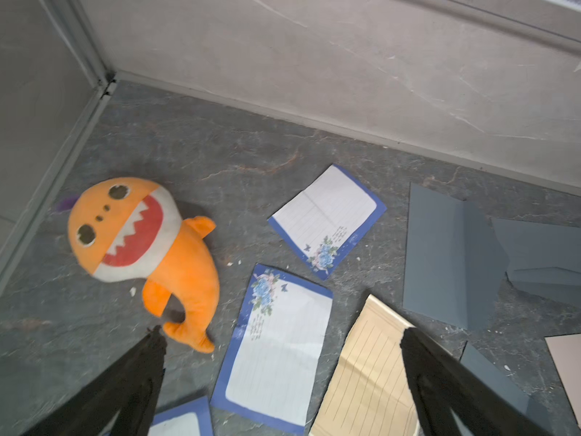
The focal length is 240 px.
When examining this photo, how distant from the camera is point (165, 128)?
0.413 metres

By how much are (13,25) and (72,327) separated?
14.75 inches

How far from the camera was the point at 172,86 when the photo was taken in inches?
17.47

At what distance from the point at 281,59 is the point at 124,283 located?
1.305 ft

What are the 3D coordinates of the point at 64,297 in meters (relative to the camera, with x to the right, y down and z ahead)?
(-0.291, 0.095, 0.308)

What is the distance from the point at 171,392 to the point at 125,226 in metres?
0.195

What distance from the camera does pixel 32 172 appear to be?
0.364 m

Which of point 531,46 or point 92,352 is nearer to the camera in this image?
point 92,352

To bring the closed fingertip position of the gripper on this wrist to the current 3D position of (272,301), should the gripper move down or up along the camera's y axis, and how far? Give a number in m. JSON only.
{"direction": "down", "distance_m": 0.064}

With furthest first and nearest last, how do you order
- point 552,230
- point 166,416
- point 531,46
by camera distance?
1. point 552,230
2. point 531,46
3. point 166,416

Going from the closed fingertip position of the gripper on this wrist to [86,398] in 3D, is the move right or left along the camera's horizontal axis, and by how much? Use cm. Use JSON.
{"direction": "left", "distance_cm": 5.2}

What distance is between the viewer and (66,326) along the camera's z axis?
299 mm

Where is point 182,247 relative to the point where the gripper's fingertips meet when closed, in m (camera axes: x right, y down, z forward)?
(-0.129, -0.013, 0.197)

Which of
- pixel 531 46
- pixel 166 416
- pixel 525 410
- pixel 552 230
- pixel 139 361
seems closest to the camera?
pixel 139 361

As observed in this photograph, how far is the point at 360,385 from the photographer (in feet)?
1.121

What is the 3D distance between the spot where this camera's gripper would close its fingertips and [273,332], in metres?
0.265

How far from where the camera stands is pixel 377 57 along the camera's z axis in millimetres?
379

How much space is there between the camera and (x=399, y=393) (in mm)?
349

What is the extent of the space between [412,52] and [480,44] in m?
0.090

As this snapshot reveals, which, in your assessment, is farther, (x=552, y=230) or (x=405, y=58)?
(x=552, y=230)

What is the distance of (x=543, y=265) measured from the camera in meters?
0.465

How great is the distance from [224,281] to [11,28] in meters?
0.417

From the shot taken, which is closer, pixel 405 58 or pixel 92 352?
pixel 92 352

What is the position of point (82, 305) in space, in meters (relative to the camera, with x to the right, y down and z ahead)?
(-0.268, 0.105, 0.309)

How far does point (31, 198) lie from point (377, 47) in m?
0.580

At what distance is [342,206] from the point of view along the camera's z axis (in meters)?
0.427

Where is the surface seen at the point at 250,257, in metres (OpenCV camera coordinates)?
(-0.061, 0.054, 0.370)
